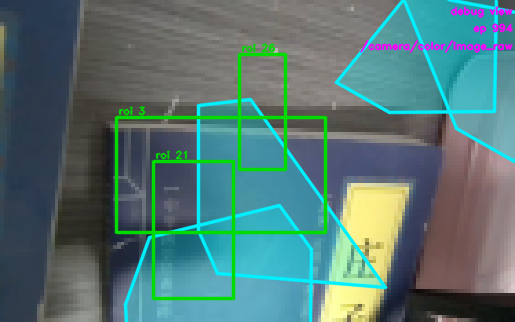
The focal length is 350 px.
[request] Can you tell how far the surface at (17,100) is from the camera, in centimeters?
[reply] 6.8 cm
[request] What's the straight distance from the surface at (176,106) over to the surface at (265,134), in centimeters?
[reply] 2.8 cm
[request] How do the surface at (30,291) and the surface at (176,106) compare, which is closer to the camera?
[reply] The surface at (30,291)
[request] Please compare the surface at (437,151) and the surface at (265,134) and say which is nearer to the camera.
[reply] The surface at (265,134)
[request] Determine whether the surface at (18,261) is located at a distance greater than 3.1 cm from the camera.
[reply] Yep
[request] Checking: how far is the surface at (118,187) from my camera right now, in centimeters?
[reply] 8.9 cm
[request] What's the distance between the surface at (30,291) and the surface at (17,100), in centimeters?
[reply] 4.2 cm
